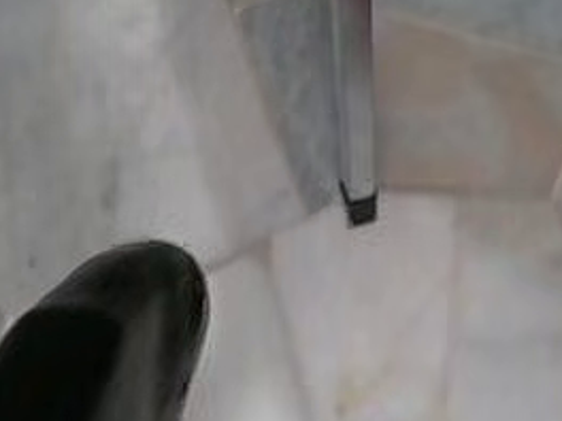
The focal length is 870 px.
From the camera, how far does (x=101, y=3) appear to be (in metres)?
0.631

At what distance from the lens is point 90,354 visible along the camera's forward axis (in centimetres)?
7.0

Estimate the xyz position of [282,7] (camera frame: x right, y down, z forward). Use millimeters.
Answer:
(2, -149, 630)

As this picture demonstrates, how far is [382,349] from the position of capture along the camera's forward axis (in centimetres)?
61.9

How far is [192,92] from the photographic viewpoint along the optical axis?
24.70 inches

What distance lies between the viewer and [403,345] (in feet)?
2.032

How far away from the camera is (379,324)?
2.032 ft

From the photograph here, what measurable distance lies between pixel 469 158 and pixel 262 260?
0.555 feet

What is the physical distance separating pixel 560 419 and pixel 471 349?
84 millimetres

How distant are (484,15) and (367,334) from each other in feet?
0.827

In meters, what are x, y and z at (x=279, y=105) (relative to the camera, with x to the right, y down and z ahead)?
(0.001, -0.077, 0.626)

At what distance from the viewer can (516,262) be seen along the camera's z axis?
2.054ft

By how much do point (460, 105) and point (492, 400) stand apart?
0.218m

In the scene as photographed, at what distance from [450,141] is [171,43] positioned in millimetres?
216

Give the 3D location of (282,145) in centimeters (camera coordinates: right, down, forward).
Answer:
(0.2, -4.7, 62.5)

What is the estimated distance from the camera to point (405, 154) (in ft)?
2.053

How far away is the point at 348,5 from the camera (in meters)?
0.435

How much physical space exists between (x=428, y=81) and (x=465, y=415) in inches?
9.66
